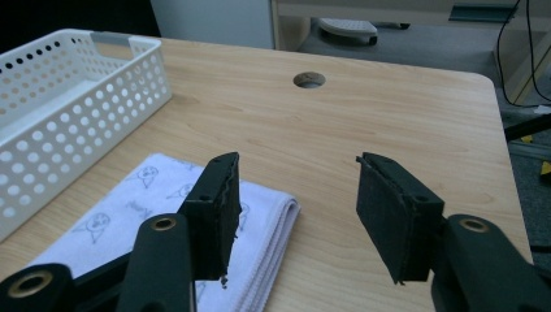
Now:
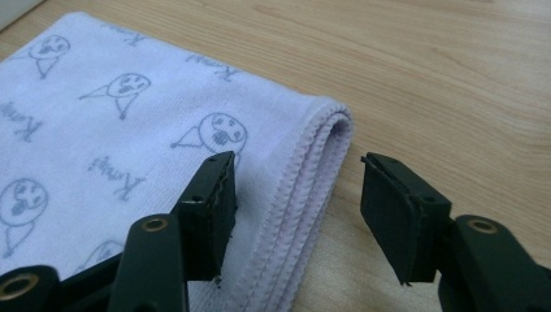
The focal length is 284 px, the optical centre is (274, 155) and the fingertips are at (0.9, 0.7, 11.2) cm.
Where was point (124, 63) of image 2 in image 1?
[186, 179]
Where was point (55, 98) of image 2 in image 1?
[154, 198]
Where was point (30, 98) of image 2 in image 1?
[143, 198]
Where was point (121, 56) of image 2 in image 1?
[184, 175]
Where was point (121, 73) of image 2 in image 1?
[185, 184]
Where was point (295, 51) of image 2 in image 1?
[271, 165]
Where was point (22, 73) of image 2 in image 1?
[136, 186]
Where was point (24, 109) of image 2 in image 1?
[141, 204]
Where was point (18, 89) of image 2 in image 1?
[136, 194]
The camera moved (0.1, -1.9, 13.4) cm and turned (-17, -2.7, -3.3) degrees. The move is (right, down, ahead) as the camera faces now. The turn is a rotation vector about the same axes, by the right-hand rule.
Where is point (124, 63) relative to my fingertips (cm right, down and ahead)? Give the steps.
Same point in image 1: (186, 179)
Lens distortion: small
Without the rotation = (186, 179) rotated by (17, 2.7, 3.3) degrees = (200, 89)
Parallax in x = 200 - 124 = 76 px
Pixels from centre = 200 - 274 = -74 px
Depth = (focal length * move right - pixels from centre * move ahead) / parallax = (284 * 0.1 - (-74) * 13.4) / 76 = (28.4 - (-991.6)) / 76 = 1020 / 76 = 13.4 cm
Right of the camera = (x - centre x) * depth / focal length = (124 - 274) * 13.4 / 284 = -7.1 cm
Down from the camera = (y - centre y) * depth / focal length = (63 - 155) * 13.4 / 284 = -4.3 cm
From the fingertips = (right, down, depth) - fingertips = (-7.1, -4.3, 13.4) - (0.9, 0.7, 11.2) = (-8.0, -5.0, 2.2) cm
Between the fingers? no
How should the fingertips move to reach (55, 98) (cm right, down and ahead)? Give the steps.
Same point in image 1: (154, 198)
Lens distortion: small
Without the rotation = (154, 198) rotated by (17, 2.7, 3.3) degrees = (169, 107)
Parallax in x = 169 - 55 = 114 px
Pixels from centre = 169 - 274 = -105 px
Depth = (focal length * move right - pixels from centre * move ahead) / parallax = (284 * 0.1 - (-105) * 13.4) / 114 = (28.4 - (-1407)) / 114 = 1435.4 / 114 = 12.6 cm
Right of the camera: about -9.9 cm
Down from the camera: about -2.6 cm
From the fingertips = (right, down, depth) - fingertips = (-9.9, -2.6, 12.6) - (0.9, 0.7, 11.2) = (-10.8, -3.3, 1.4) cm
Between the fingers? no
